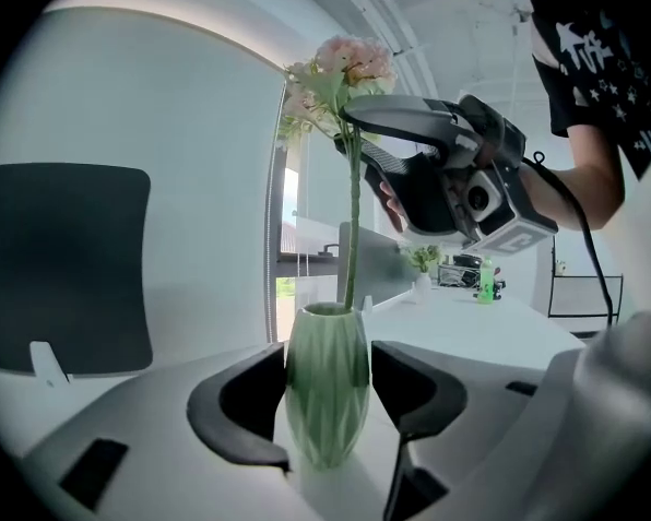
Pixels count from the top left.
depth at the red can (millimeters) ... Not visible.
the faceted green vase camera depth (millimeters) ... 82
